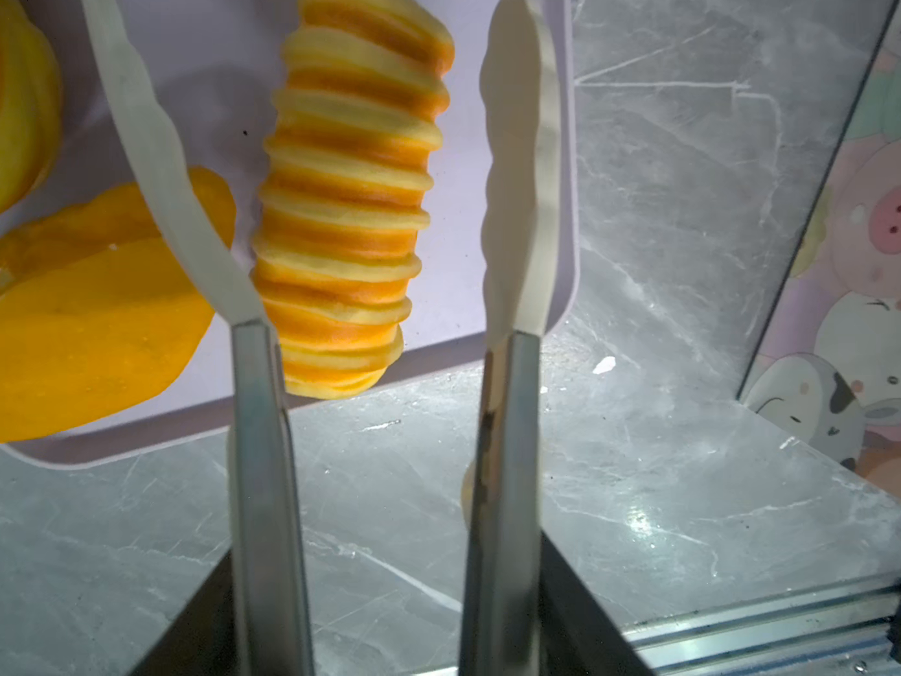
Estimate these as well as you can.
Q1. Assuming grippers parked at each side edge of the image and the closer one picks things up, will the left gripper pick up the smooth oval bun?
A) yes B) no
A1. A) yes

Q2. Suppose a robot must pull the smooth oval bun, not push it, so it lines up with the image centre. Which side of the smooth oval bun should the gripper hold, left or right?
A) right B) left
A2. A) right

Q3. If the picture were mirrored top-to-bottom, would the smooth oval bun then sit nearer the top edge than the ridged loaf?
A) no B) yes
A3. B) yes

